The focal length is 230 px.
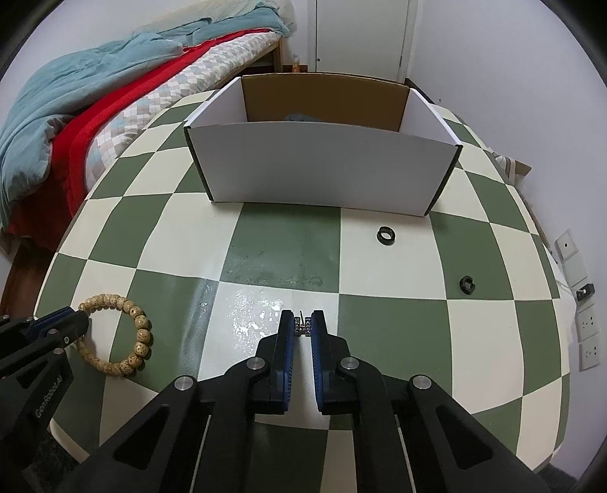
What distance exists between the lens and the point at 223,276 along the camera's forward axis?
5.56 inches

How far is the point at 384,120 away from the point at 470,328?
209 millimetres

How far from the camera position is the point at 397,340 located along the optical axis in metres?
0.12

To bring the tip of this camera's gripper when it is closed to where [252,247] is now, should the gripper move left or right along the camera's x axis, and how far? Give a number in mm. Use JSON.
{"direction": "left", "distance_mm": 34}

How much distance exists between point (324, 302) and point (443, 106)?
5.547 ft

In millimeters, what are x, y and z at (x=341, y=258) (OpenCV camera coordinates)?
(25, 0, 148)

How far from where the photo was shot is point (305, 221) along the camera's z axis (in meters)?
0.16

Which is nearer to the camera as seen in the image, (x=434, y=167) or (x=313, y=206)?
(x=434, y=167)

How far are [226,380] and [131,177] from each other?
256 millimetres

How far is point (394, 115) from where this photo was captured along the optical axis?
0.643ft

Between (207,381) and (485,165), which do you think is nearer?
(207,381)

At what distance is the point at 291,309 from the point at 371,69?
2.34 metres

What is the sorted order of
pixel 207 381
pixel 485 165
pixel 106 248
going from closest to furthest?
pixel 207 381 < pixel 106 248 < pixel 485 165

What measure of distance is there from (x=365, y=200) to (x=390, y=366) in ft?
0.36

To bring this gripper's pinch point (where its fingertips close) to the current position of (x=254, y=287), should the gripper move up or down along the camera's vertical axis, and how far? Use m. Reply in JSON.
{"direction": "up", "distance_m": 0.019}

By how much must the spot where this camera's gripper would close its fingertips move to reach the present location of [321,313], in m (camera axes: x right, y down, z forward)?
(0.009, -0.008, -0.009)

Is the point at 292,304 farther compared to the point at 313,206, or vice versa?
the point at 313,206

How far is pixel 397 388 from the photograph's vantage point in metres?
0.07

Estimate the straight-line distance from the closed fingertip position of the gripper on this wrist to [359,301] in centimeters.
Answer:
3.4

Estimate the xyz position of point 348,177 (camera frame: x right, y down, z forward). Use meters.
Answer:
(0.030, -0.052, 0.144)

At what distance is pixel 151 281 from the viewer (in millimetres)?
138

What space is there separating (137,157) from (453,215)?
0.36 m

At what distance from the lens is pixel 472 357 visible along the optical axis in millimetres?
110

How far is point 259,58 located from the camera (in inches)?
60.31

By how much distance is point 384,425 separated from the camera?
0.153ft

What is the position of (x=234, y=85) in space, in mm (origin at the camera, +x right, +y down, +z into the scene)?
(-62, -158, 165)

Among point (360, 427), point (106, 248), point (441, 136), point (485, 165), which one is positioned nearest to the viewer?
point (360, 427)
